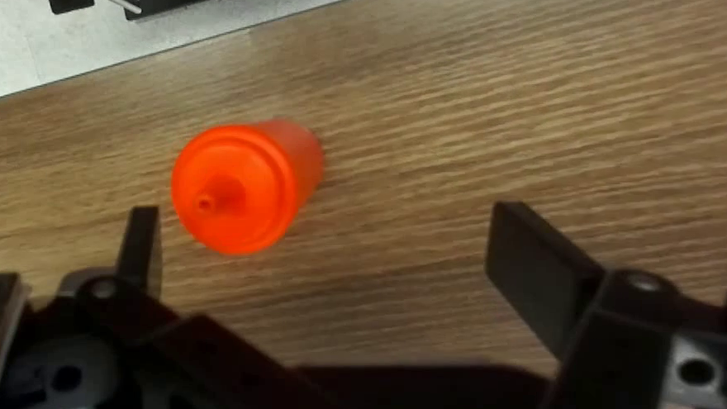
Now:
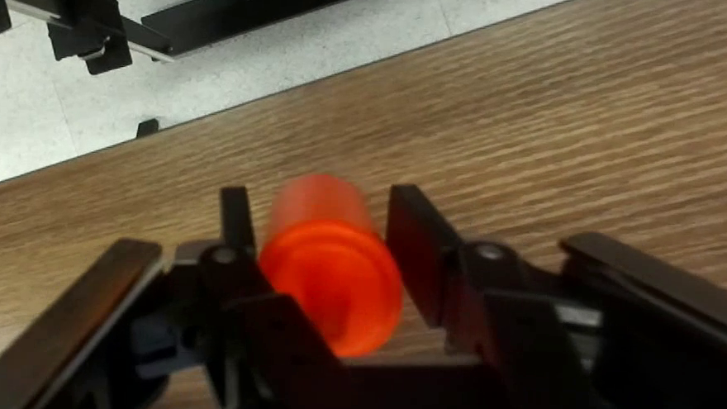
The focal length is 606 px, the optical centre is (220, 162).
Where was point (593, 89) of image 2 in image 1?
[515, 44]
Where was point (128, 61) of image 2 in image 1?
[90, 3]
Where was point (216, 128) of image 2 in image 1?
[169, 65]
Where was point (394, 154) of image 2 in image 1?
[332, 97]
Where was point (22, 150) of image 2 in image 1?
out of view
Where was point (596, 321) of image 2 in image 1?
on the gripper
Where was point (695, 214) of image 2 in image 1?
[596, 162]
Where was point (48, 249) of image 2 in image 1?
[4, 174]
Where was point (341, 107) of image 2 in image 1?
[286, 50]
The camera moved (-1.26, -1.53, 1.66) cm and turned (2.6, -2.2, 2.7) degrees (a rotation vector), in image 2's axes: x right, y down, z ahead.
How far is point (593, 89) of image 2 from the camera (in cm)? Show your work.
Same point in image 1: (515, 44)
Lens distortion: small
Without the rotation = (515, 44) rotated by (-2.6, 2.2, -2.7) degrees = (536, 56)
Disparity in x = 536 - 593 = -57 px
Pixels from centre = 536 - 220 = 316 px
Depth = (focal length × move right - pixels from centre × move ahead) / disparity = (606 × (-1.26) - 316 × 1.66) / (-57) = (-763.56 - 524.56) / (-57) = -1288.12 / (-57) = 22.6 cm
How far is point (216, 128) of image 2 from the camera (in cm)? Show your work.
Same point in image 1: (169, 65)
Lens distortion: small
Without the rotation = (169, 65) rotated by (-2.6, 2.2, -2.7) degrees = (189, 95)
Disparity in y = 95 - 128 = -33 px
Pixels from centre = 95 - 162 = -67 px
Depth = (focal length × move down - pixels from centre × move ahead) / disparity = (606 × (-1.53) - (-67) × 1.66) / (-33) = (-927.18 - (-111.22)) / (-33) = -815.96 / (-33) = 24.7 cm
